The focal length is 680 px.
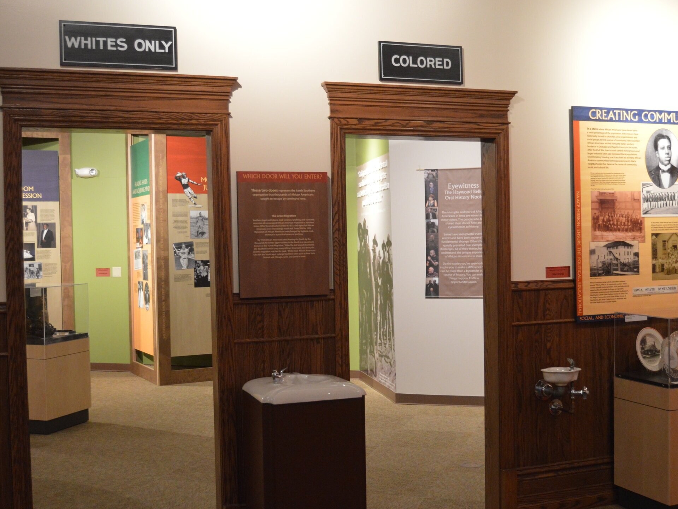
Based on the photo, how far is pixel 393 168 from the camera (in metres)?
7.26

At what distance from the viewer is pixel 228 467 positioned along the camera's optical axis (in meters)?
3.73

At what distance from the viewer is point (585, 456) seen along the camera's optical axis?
4.46 metres

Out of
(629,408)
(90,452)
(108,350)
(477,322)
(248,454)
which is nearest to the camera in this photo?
(248,454)

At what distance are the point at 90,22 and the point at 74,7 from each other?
10 cm

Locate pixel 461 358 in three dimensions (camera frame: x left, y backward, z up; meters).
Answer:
(-1.27, -7.07, -1.07)

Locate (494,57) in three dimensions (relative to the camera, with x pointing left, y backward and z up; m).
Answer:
(-0.96, -4.27, 1.23)

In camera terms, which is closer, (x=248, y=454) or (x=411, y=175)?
(x=248, y=454)

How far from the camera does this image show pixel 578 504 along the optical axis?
437 centimetres

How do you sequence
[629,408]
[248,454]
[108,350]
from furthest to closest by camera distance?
[108,350] > [629,408] > [248,454]

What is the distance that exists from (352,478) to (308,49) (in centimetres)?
233

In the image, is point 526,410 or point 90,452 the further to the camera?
point 90,452

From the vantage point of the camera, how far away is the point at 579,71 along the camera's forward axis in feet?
14.6

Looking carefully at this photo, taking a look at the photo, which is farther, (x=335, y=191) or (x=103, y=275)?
(x=103, y=275)

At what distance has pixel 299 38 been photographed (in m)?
3.88

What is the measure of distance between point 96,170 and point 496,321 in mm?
7183

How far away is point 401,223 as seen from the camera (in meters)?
7.26

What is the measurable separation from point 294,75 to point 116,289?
6671 millimetres

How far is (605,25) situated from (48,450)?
5.55 m

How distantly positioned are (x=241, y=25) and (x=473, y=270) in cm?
400

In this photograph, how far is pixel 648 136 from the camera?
4570mm

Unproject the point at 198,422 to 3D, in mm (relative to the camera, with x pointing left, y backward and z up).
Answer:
(1399, -6812, -1675)

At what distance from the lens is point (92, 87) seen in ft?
11.7
